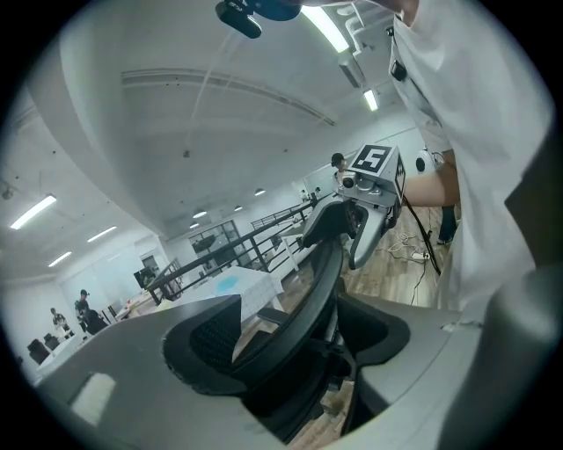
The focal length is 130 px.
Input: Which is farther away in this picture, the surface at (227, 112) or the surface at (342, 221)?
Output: the surface at (227, 112)
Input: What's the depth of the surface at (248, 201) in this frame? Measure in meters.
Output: around 6.18m
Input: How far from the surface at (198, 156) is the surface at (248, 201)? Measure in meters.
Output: around 3.39m
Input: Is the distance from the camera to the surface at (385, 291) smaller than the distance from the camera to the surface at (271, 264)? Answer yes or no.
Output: yes
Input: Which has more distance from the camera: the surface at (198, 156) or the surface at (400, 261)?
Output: the surface at (198, 156)
